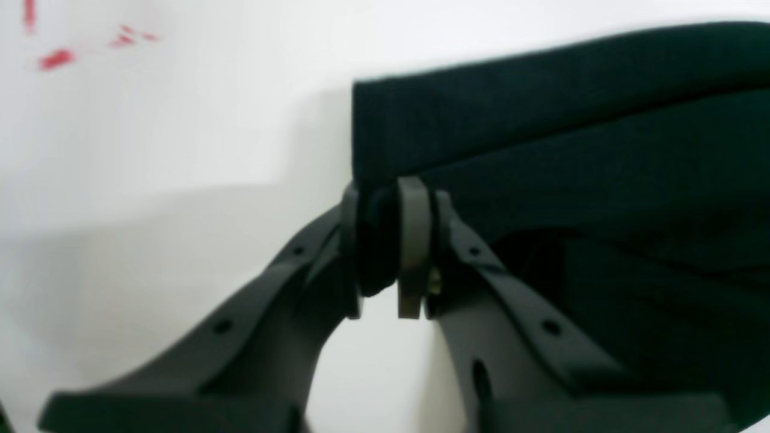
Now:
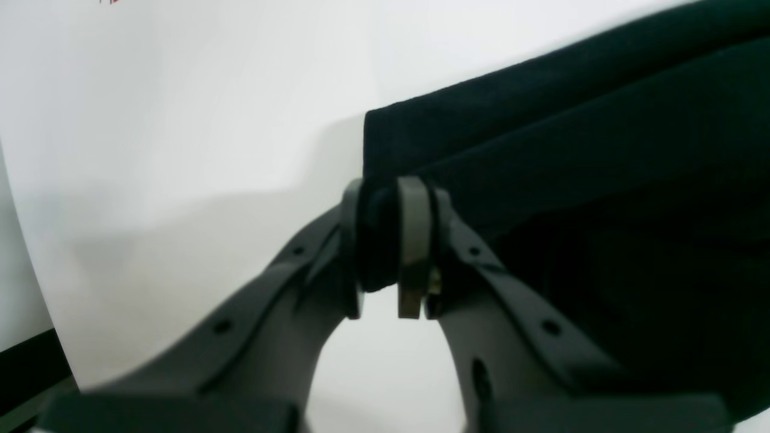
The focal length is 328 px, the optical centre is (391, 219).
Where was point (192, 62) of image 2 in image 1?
[149, 149]
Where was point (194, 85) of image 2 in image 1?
[150, 173]
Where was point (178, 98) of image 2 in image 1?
[129, 185]
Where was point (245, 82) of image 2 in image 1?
[213, 177]
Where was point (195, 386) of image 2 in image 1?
on the gripper
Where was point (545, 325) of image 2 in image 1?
on the gripper
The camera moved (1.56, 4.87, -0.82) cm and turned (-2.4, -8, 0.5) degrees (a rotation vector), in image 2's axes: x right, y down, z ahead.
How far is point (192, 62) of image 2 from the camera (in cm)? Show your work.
Match in image 1: (149, 149)
Lens distortion: small
With the camera's turn undone = (149, 149) rotated by (2.4, 8, -0.5) degrees = (211, 143)
Parallax in y = 143 - 62 = 81 px
Pixels from centre = 143 - 219 = -76 px
Depth = (focal length * move down - pixels from centre * move ahead) / parallax = (328 * 4.87 - (-76) * (-0.82)) / 81 = (1597.36 - 62.32) / 81 = 1535.04 / 81 = 19.0 cm
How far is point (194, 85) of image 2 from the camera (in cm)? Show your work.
Match in image 1: (150, 173)
Lens distortion: small
With the camera's turn undone = (150, 173) rotated by (2.4, 8, -0.5) degrees = (213, 165)
Parallax in y = 165 - 85 = 80 px
Pixels from centre = 165 - 219 = -54 px
Depth = (focal length * move down - pixels from centre * move ahead) / parallax = (328 * 4.87 - (-54) * (-0.82)) / 80 = (1597.36 - 44.28) / 80 = 1553.08 / 80 = 19.4 cm
